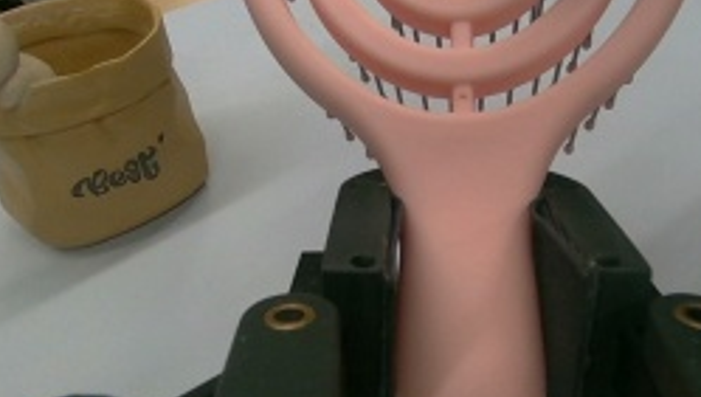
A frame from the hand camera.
1. Please identify which of the spot at pixel <114, 32> and the spot at pixel <403, 181> is nearest the camera.
spot at pixel <403, 181>
2. Please identify which of the spot at pixel <29, 15> and the spot at pixel <327, 83> is nearest the camera.
spot at pixel <327, 83>
3. Can you tell if the spot at pixel <175, 246> is more than 600 millimetres away from the camera?
no
